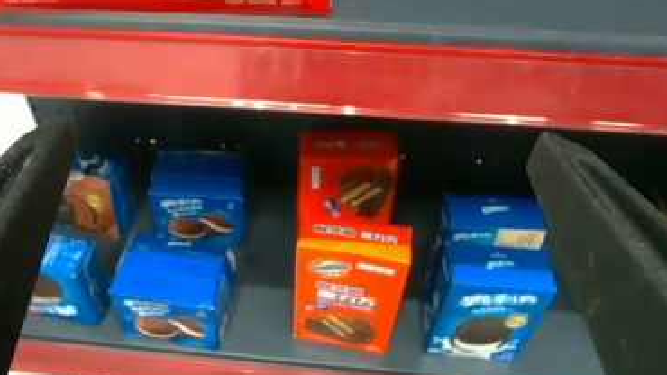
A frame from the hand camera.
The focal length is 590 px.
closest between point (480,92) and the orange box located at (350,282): Point (480,92).
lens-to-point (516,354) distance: 27.8 inches.
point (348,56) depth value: 13.3 inches.
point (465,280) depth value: 25.3 inches.
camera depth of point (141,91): 13.6 inches.
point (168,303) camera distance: 24.5 inches.
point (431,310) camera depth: 27.6 inches.
